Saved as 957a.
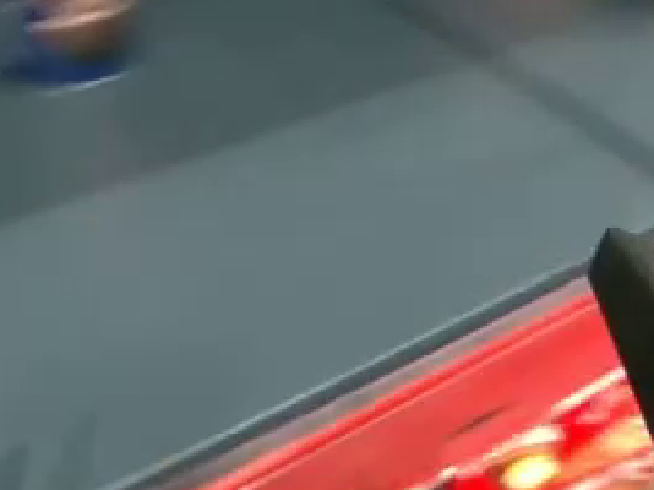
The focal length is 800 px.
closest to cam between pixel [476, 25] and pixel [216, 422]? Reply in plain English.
Pixel [216, 422] is closer.

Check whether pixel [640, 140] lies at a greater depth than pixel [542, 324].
Yes.

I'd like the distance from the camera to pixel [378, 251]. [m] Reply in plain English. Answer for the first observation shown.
About 0.289 m.

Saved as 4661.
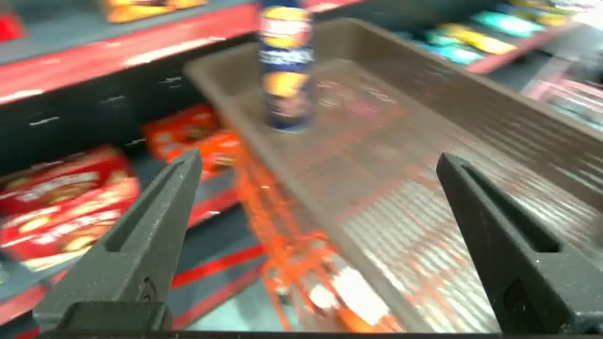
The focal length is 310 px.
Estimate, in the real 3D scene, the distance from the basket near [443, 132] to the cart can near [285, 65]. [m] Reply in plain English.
They're about 0.264 m apart.

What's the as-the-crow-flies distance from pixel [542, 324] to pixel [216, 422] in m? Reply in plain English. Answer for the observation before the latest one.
They're about 0.121 m apart.

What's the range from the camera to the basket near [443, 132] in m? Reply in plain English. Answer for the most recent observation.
About 0.479 m from the camera.

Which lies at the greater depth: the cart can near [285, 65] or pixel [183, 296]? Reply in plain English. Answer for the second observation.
Pixel [183, 296] sits farther back.

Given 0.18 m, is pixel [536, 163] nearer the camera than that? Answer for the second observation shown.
No.

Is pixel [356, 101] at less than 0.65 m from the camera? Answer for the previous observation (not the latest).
Yes.

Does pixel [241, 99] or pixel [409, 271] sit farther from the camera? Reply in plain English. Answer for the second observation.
Pixel [241, 99] sits farther back.

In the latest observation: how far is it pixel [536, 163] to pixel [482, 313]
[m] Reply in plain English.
Roughly 0.228 m.

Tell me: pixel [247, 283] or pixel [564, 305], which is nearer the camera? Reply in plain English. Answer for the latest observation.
It's pixel [564, 305].

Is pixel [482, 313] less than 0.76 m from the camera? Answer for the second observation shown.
Yes.

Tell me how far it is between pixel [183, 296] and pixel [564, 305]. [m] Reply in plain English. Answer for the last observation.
My estimate is 1.044 m.

